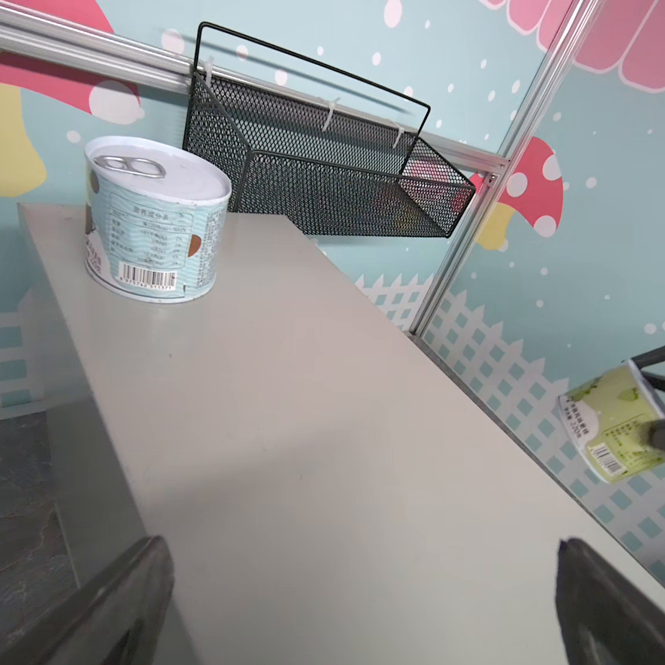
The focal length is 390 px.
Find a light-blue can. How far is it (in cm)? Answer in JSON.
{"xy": [159, 193], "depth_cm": 19.8}
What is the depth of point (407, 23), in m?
0.56
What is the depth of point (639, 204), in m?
0.70
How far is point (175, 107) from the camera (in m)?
0.45
